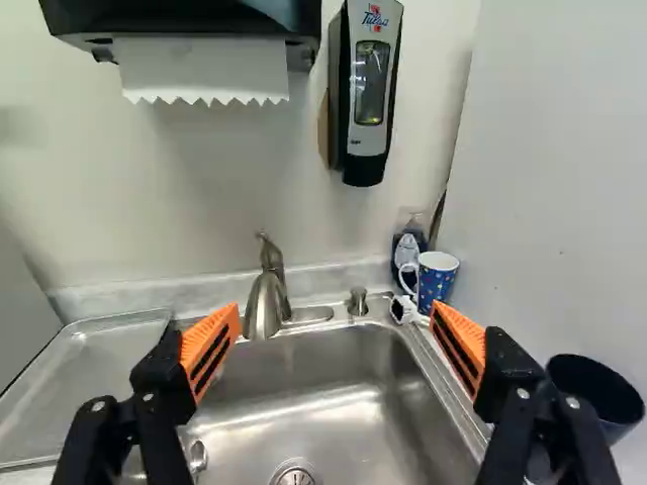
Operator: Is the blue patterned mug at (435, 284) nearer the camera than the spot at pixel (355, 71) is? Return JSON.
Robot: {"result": false}
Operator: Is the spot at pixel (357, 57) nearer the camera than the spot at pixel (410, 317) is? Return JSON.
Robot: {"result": true}
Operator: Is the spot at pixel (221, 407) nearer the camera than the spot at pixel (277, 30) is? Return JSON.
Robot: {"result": false}
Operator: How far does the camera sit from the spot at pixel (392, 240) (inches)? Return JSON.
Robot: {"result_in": 25.5}
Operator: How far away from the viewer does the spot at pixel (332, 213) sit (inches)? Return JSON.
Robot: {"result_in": 24.2}
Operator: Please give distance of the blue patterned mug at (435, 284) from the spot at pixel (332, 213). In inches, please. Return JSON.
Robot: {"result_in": 11.7}
